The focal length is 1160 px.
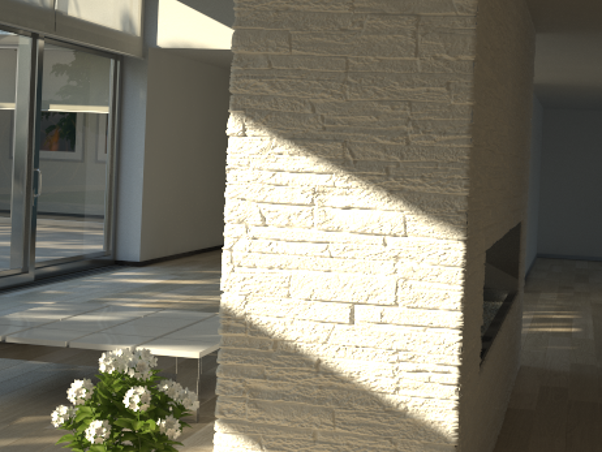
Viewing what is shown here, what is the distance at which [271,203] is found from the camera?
3.28 meters

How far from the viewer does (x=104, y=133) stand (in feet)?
37.2

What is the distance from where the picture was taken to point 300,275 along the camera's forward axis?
3.27 meters

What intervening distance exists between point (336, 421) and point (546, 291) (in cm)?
807

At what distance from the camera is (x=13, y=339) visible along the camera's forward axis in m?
5.20

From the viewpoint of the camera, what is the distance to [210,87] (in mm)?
13456

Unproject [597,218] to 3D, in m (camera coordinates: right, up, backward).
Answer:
(3.84, 0.10, -14.93)

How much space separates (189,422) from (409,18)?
247cm

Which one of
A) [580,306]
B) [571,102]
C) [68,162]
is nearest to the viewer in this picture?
[580,306]

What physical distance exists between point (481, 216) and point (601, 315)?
6096mm

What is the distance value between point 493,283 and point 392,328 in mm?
3227

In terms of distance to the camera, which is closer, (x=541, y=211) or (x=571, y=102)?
(x=571, y=102)

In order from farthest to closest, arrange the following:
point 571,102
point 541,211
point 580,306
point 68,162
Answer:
point 541,211 → point 571,102 → point 68,162 → point 580,306

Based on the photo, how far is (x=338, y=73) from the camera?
127 inches

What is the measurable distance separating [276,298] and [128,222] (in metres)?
8.51

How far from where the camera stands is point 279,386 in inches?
130

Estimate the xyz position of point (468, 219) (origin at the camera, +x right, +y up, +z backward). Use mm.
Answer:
(458, 18, -3151)

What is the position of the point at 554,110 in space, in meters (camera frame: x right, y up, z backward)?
(3.31, 1.52, -14.99)

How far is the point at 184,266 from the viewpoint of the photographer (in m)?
11.9

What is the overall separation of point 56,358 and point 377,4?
8.69ft

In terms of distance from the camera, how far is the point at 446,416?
3187mm

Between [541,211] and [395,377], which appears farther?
[541,211]

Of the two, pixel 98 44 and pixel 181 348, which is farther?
pixel 98 44
